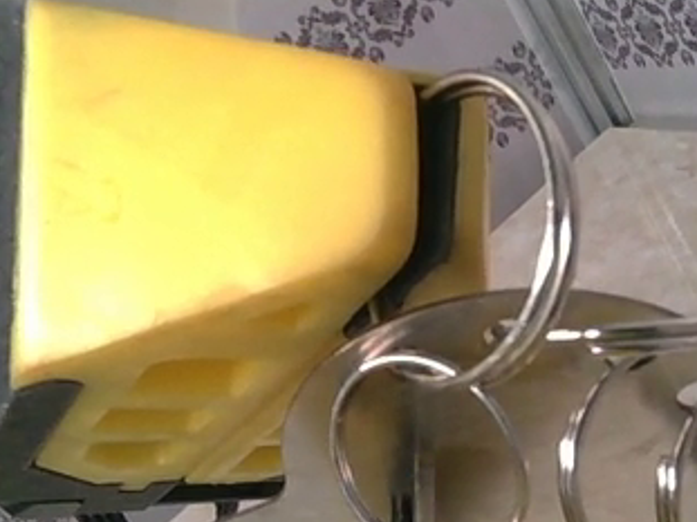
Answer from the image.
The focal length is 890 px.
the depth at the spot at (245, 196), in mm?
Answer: Around 71 mm.
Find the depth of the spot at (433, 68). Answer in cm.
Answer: Maybe 79.1 cm.
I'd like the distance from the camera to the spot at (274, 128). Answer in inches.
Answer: Depth: 2.8 in.
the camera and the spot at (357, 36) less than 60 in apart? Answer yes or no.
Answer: Yes
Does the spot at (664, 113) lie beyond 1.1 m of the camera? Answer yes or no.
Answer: No
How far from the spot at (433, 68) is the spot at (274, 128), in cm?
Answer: Close to 74.2 cm.
